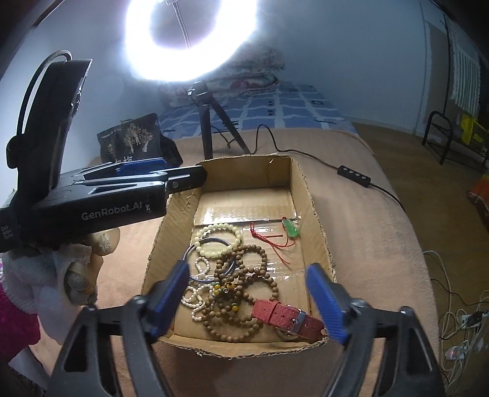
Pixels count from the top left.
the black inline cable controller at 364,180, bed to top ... 1.6 cm
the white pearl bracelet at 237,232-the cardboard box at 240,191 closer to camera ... The white pearl bracelet
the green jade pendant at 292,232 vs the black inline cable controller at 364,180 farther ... The black inline cable controller
